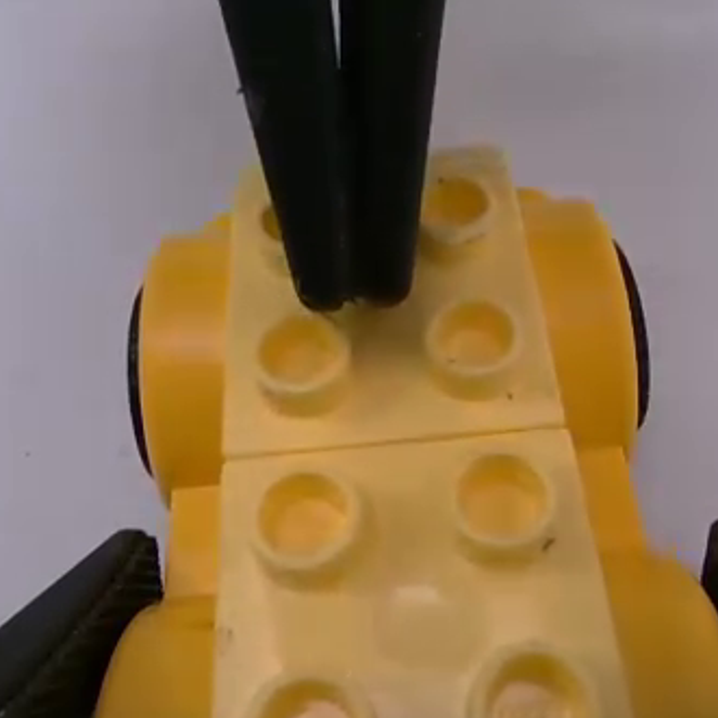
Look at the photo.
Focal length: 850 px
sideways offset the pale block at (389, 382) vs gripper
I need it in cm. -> left 0.4
